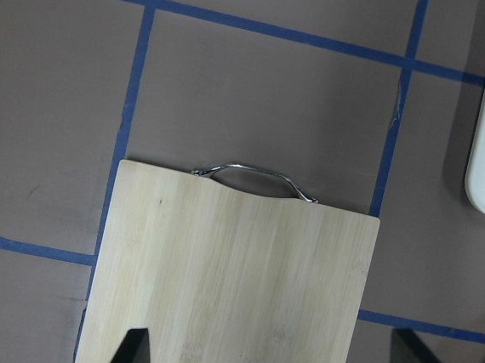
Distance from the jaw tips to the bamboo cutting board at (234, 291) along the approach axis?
About 19.4 centimeters along the axis.
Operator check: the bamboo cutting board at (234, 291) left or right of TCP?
My answer: left.
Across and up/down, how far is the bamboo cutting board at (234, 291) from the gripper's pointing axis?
You'd move 1.6 centimeters left and 5.0 centimeters down.
